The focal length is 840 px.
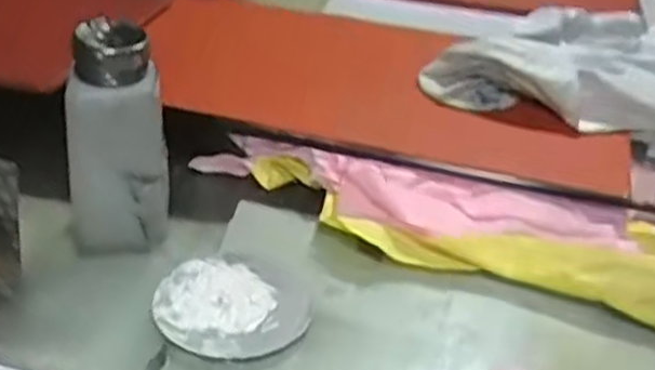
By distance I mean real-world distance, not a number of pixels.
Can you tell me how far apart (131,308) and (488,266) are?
8.24 inches

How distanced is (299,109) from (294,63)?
4.6cm

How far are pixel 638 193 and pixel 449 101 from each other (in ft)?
0.476

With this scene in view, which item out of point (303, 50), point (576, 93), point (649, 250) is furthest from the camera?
point (303, 50)

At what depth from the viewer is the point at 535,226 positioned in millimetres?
530

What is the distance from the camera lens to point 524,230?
1.731ft

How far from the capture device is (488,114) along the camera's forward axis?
2.007 ft

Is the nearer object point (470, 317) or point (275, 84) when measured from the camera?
point (470, 317)

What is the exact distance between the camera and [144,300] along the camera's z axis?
0.467m

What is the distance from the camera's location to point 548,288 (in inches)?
19.40

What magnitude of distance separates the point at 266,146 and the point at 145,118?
150 millimetres

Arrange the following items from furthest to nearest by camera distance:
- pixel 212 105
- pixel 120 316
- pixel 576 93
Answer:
1. pixel 212 105
2. pixel 576 93
3. pixel 120 316

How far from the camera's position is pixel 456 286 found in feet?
1.631

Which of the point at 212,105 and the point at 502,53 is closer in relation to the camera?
the point at 502,53

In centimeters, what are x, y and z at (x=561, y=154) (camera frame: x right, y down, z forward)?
(17.4, -2.3, 63.1)

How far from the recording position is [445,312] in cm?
47.6

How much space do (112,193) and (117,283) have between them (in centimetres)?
5.3

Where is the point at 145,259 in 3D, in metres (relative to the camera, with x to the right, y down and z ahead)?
(-0.109, 0.044, 0.501)

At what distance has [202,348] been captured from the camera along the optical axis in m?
0.432

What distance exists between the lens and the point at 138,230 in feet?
1.593

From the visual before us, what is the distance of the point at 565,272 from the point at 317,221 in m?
0.153

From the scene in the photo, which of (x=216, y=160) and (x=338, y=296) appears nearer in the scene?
(x=338, y=296)

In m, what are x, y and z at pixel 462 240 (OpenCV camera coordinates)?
(0.082, 0.034, 0.515)
